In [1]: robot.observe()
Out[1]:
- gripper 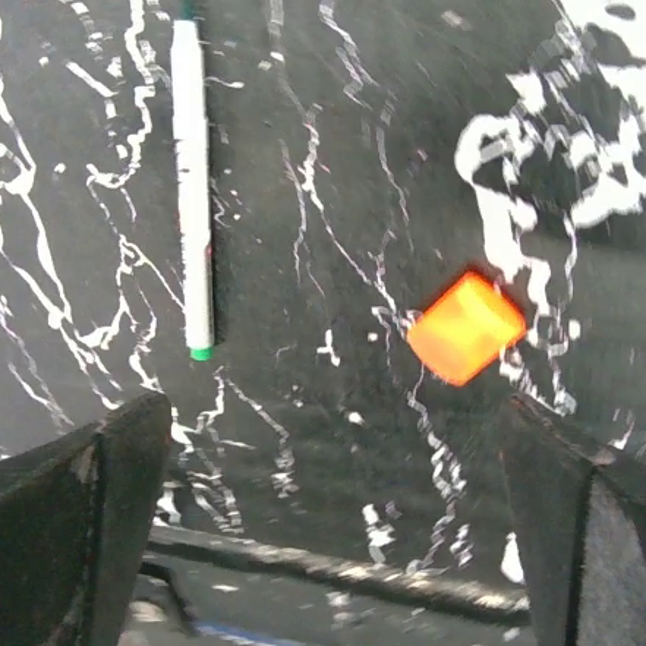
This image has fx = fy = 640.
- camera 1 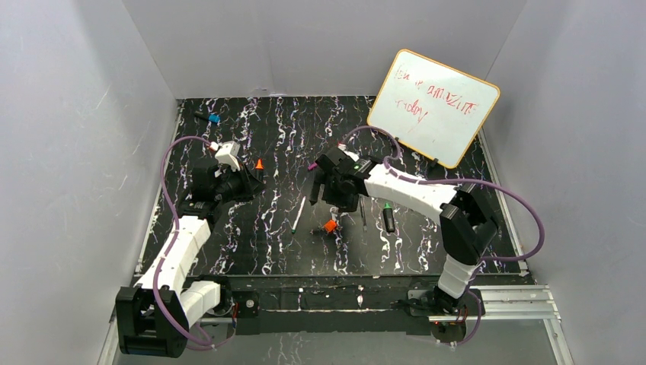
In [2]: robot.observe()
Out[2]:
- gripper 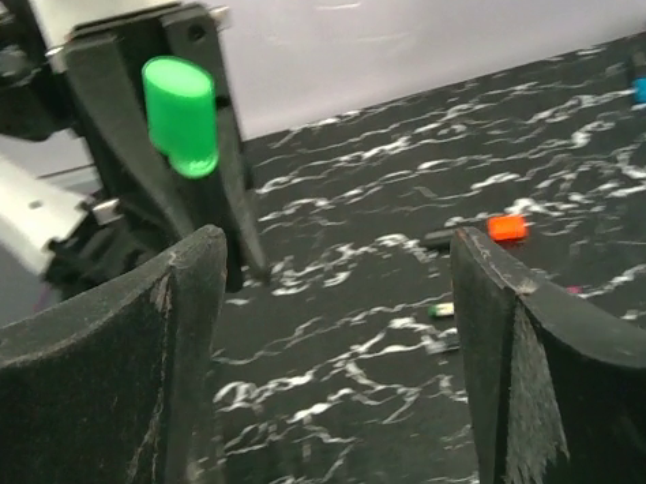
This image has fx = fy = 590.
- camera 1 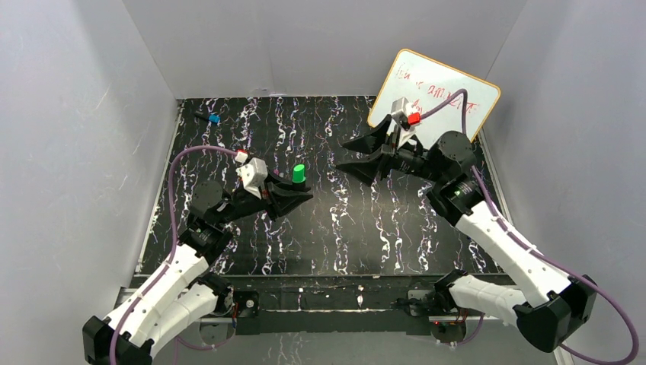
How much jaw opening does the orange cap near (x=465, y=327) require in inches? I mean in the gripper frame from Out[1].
1.5

